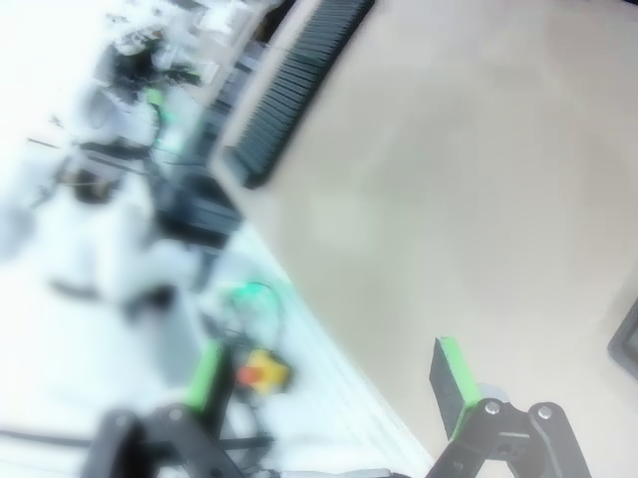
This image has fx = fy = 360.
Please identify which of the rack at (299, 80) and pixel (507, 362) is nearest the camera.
pixel (507, 362)
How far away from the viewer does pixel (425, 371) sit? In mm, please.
374
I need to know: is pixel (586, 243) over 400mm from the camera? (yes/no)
no
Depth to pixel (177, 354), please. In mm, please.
1078
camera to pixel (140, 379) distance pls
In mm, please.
2571
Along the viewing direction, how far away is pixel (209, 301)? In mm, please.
894
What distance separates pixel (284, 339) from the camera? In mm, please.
798
